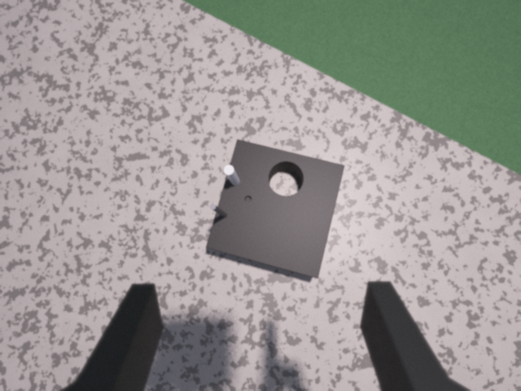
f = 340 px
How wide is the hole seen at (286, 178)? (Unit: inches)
1.3 inches
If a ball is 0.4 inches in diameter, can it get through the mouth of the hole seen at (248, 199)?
no
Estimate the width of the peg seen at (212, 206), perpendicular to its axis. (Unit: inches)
0.2 inches
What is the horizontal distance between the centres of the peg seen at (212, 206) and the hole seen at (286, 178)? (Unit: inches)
2.7 inches
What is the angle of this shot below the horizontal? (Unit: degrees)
80 degrees
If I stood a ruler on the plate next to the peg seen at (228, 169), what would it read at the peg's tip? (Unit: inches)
1.8 inches
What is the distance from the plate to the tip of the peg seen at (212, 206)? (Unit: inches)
2.4 inches
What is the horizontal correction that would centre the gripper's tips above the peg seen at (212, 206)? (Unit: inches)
2.7 inches
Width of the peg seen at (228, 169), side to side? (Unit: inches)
0.3 inches
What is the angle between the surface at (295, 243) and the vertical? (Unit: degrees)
90 degrees
